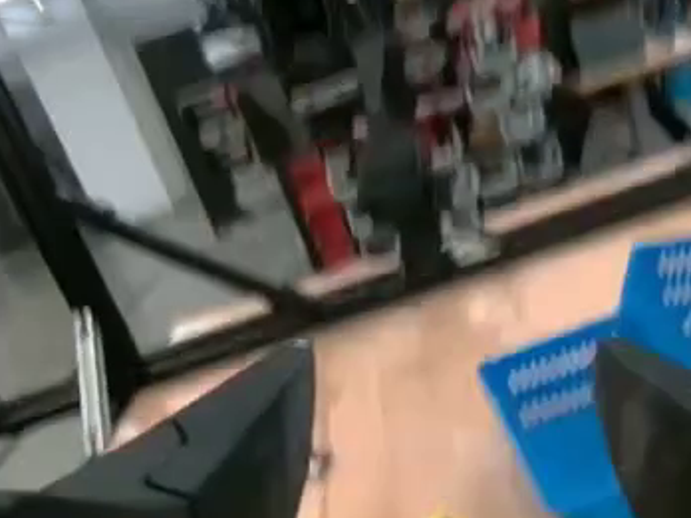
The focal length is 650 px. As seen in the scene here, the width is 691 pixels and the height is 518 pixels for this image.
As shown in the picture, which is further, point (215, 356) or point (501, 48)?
point (501, 48)

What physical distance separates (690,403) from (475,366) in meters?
0.472

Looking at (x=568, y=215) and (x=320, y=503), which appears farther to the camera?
(x=568, y=215)

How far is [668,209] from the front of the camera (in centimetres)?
69.8

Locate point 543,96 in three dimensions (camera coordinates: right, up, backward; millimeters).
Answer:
(844, 693, -2657)

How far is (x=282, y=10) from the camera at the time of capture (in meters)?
0.454

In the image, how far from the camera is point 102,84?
408.1 cm

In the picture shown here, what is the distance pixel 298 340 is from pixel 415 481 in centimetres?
33.0

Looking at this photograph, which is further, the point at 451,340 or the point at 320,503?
the point at 451,340

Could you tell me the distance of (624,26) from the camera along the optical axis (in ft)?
8.119

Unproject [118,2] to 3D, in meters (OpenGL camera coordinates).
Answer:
(-1.318, 1.496, -3.823)

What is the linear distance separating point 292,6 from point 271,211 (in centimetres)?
315.9

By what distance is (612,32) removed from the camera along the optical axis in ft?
8.152

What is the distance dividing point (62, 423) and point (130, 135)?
3.648 m

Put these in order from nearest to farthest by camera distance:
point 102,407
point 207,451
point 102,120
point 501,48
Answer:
1. point 207,451
2. point 102,407
3. point 501,48
4. point 102,120

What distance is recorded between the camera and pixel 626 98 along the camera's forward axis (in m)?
2.719

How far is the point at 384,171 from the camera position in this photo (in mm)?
664

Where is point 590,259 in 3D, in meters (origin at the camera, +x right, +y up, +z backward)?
(0.256, 0.000, -0.649)

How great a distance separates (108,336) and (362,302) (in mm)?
297

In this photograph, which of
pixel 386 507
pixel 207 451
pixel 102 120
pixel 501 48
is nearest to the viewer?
pixel 207 451

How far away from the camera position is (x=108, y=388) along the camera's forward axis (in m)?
0.753

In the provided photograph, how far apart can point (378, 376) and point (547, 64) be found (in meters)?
2.397

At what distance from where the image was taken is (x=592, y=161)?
2.788 m
